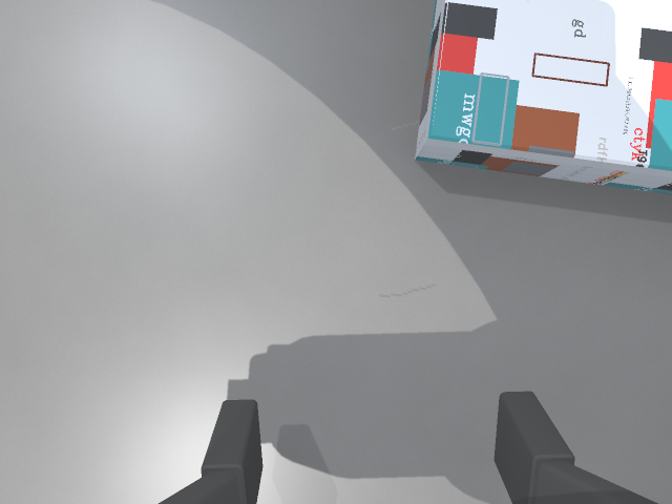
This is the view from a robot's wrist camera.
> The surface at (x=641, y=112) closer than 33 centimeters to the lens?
Yes
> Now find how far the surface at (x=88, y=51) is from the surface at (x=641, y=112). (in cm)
It's about 16.9 centimeters.
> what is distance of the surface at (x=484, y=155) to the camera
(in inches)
Roughly 6.0 inches.
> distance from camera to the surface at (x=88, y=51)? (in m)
Approximately 0.172 meters.
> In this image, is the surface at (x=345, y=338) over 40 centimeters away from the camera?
No
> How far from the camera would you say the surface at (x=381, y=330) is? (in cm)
Roughly 16.6 centimeters.
